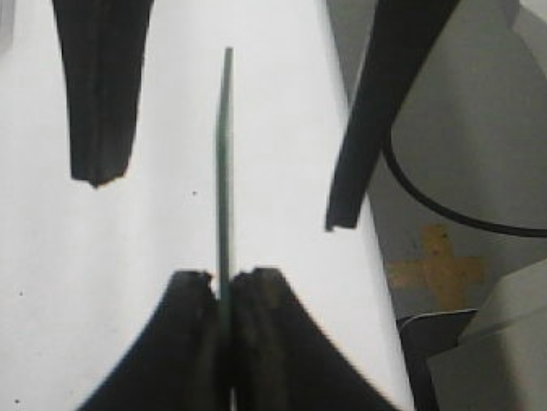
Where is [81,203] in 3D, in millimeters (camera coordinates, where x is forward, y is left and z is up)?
(385, 94, 1)

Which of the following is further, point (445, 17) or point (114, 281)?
point (114, 281)

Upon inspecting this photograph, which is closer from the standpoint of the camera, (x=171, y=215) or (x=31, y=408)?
(x=31, y=408)

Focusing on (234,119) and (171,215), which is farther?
(234,119)

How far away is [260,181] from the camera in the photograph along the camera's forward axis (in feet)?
1.295

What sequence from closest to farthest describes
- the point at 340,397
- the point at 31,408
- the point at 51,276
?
the point at 340,397 < the point at 31,408 < the point at 51,276

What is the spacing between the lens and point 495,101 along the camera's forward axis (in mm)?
1371

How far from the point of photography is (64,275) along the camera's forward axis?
1.209 ft

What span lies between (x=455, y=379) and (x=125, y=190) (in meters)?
0.584

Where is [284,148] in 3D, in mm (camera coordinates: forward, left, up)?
(403, -6, 29)

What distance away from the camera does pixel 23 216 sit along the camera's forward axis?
381 mm

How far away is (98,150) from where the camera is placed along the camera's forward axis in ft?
0.520

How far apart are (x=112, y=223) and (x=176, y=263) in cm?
3.8

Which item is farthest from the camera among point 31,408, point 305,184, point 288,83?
point 288,83

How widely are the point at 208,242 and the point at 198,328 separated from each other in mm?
278

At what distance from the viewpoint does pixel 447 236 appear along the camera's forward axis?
4.148 feet

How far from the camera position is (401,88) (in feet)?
0.502

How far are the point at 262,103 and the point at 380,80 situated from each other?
0.266 m

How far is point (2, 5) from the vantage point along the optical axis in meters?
0.438

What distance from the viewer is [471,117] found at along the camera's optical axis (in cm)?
135.6

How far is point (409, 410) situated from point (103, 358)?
133 millimetres

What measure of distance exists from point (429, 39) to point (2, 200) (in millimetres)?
288

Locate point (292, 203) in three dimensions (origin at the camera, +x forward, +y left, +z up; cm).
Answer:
(38.9, -0.9, 0.1)
